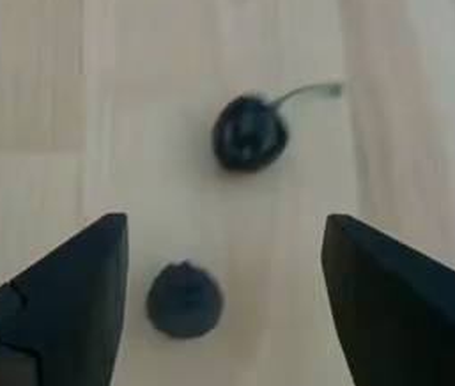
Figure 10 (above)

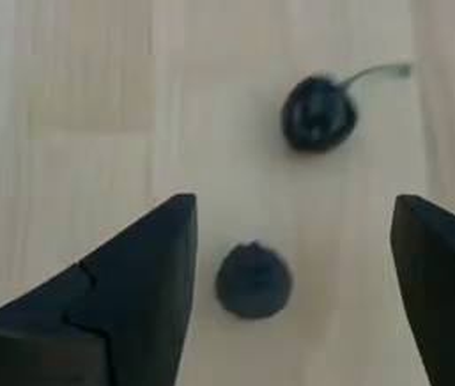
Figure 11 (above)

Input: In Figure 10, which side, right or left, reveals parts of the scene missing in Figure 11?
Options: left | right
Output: right
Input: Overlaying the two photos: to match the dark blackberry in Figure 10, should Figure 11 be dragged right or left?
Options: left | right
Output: left
